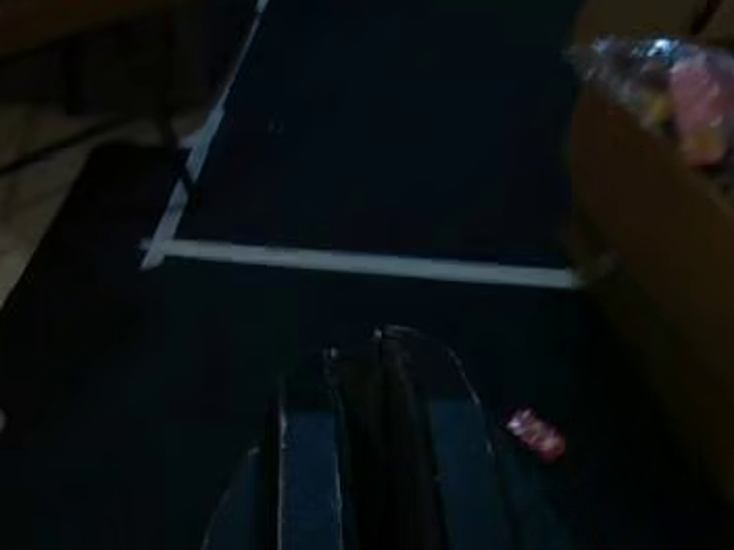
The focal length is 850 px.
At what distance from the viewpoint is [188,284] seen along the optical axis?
1.248 m

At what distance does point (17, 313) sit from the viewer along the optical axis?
119.7 cm

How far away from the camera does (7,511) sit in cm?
96.1

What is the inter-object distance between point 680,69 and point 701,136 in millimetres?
85

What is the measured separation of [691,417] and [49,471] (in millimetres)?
755

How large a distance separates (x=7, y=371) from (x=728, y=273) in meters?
0.884

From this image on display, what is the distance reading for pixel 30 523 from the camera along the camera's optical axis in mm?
951

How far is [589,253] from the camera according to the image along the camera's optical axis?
122.3 cm

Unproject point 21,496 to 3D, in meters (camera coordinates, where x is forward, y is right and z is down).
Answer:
(0.976, -0.403, 0.259)

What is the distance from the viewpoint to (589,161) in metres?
1.110

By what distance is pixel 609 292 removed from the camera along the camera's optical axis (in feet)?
3.858

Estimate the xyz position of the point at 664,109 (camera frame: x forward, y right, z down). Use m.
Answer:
(0.968, 0.327, -0.185)

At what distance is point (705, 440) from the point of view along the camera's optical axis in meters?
0.997

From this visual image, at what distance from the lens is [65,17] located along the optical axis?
0.987 m

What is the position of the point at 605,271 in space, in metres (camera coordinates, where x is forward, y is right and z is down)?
(1.178, 0.318, -0.006)
